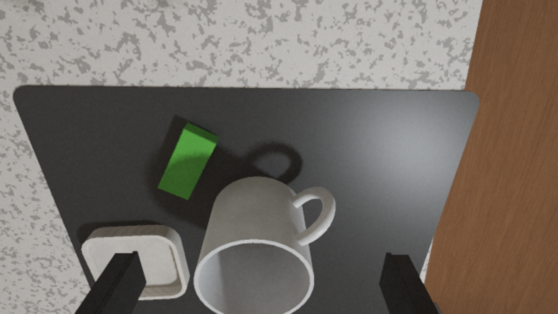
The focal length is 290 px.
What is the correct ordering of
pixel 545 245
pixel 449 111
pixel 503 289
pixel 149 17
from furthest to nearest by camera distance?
pixel 503 289, pixel 545 245, pixel 449 111, pixel 149 17

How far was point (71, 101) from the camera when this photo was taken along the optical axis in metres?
0.236

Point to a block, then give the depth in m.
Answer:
(187, 160), 0.247 m

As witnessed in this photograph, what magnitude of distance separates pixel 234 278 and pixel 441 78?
251mm

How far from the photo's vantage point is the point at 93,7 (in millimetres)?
207

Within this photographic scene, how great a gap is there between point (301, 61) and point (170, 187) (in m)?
0.156

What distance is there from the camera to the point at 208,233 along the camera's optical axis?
23.3 cm

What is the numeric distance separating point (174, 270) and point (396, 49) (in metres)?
0.311

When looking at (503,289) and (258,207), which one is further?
(503,289)

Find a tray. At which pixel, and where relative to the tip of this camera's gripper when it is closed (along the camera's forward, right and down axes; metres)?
[149,254], offset (0.209, -0.133, 0.065)

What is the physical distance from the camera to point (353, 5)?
0.695 ft

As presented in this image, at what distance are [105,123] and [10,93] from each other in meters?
0.073

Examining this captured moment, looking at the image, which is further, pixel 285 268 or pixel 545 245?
pixel 545 245

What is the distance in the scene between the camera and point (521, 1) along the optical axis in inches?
38.03

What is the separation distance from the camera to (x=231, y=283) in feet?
0.867

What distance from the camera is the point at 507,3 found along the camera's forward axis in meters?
0.967

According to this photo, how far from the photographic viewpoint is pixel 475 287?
1.626 metres

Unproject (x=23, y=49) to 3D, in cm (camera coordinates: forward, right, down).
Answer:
(21.8, -19.1, -8.1)

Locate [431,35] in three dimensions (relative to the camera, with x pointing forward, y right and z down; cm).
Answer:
(22.3, 11.7, -9.3)

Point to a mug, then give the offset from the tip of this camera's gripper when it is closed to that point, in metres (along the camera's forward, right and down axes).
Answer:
(255, 264), offset (0.190, -0.017, 0.069)
